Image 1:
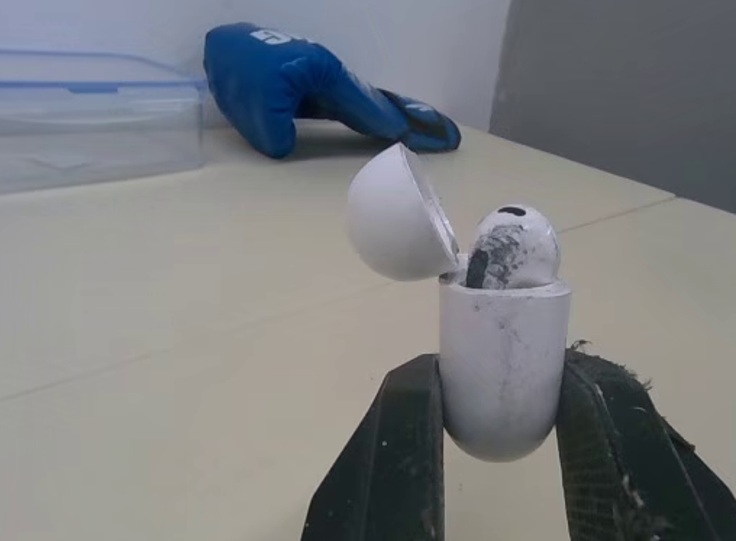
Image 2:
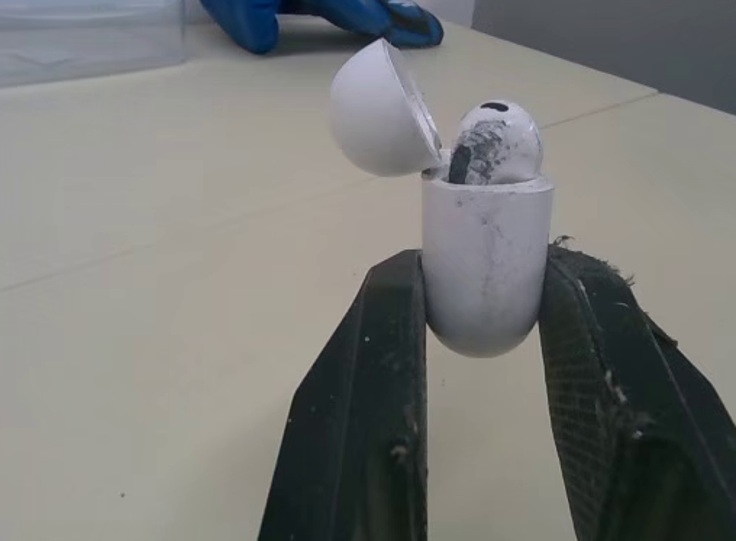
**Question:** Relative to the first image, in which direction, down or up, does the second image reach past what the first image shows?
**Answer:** Down

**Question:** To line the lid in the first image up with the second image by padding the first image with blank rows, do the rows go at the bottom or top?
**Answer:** Bottom

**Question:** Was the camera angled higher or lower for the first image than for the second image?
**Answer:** Higher

